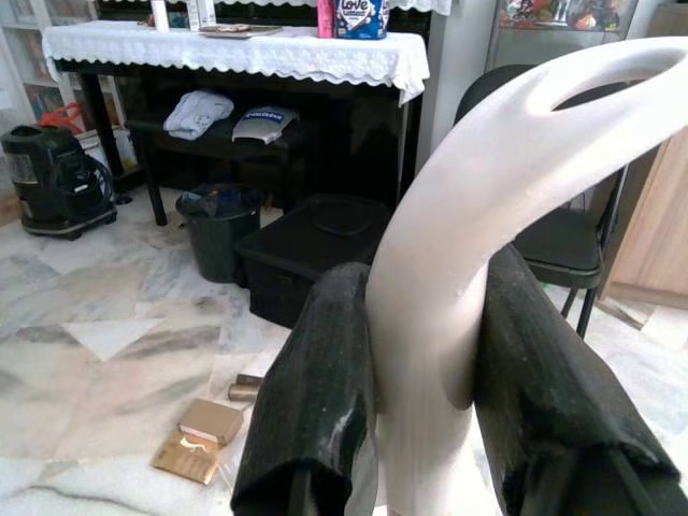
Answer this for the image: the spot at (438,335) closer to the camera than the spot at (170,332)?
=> Yes.
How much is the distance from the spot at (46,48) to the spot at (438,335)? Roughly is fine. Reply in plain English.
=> As the crow flies, the spot at (46,48) to the spot at (438,335) is 1952mm.
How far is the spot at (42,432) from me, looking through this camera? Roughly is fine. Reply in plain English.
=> In camera coordinates, the spot at (42,432) has a depth of 924mm.
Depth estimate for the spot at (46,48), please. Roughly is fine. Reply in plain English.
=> The camera sees the spot at (46,48) at a depth of 1523mm.
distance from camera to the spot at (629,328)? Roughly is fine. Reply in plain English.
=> Measured from the camera, the spot at (629,328) is 1230mm away.
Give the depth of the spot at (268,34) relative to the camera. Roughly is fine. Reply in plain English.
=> The spot at (268,34) lies at roughly 1278mm from the camera.
